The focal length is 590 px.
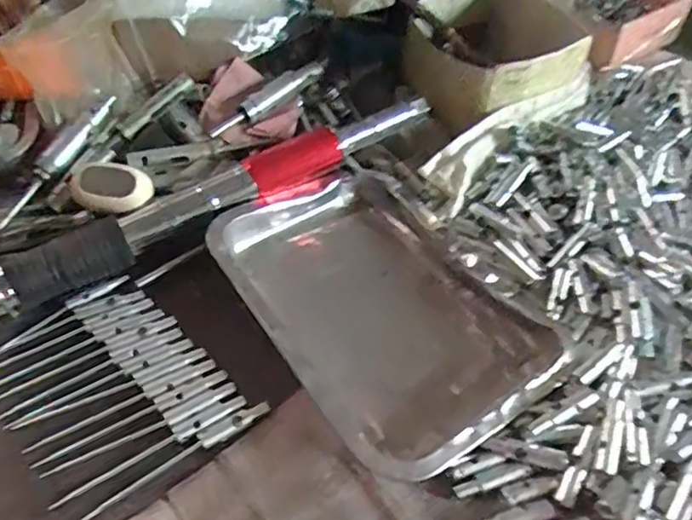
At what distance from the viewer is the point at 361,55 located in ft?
2.073

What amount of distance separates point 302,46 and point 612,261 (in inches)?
14.72

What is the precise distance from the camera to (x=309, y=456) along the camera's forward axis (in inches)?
14.85

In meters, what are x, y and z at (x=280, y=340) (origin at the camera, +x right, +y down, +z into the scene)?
(-0.048, 0.058, 0.430)

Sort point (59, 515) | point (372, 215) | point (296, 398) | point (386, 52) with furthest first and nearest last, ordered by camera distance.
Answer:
1. point (386, 52)
2. point (372, 215)
3. point (296, 398)
4. point (59, 515)

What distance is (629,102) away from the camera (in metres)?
0.635

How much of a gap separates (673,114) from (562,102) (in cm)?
12.1

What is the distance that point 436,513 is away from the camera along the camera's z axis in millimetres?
365

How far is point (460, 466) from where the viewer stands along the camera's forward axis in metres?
0.374

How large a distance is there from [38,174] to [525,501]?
43.0 cm

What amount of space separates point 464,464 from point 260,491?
0.127m

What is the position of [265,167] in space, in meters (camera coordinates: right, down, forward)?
(-0.068, -0.078, 0.498)

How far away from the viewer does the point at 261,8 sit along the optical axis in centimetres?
57.5

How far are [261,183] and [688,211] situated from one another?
1.191ft

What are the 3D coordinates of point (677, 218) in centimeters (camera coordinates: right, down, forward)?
(27.8, -3.5, 51.6)

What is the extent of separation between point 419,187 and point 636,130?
0.223m

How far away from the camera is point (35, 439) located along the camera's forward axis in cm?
37.0

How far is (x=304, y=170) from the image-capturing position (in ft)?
1.683

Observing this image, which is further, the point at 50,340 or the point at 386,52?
the point at 386,52

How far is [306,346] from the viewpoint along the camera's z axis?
0.432 m

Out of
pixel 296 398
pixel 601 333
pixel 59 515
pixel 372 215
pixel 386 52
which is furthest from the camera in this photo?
pixel 386 52

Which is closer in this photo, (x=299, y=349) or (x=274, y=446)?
(x=274, y=446)
